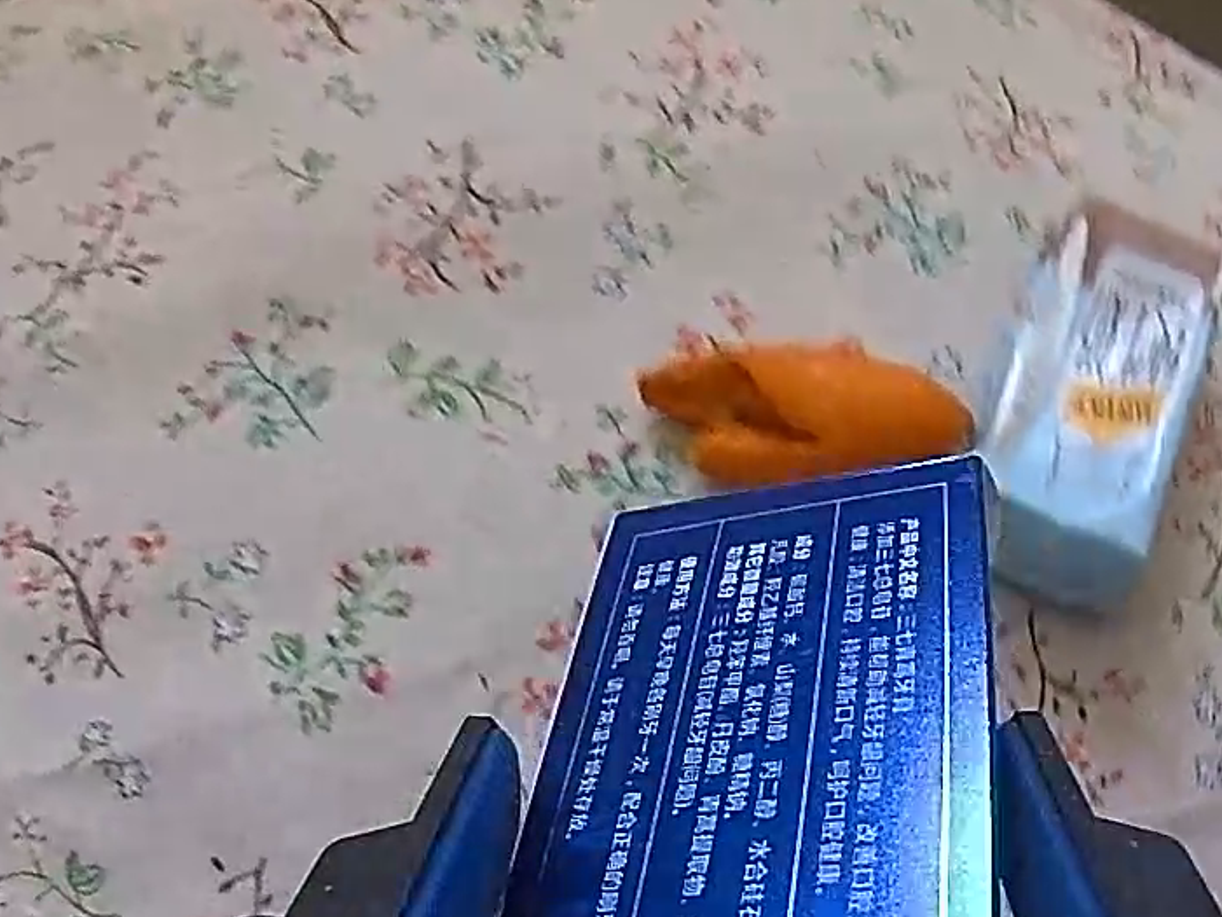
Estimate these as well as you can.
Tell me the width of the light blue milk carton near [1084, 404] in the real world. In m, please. 0.055m
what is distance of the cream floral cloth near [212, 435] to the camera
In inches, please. 10.6in
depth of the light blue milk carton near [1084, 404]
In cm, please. 28.0cm
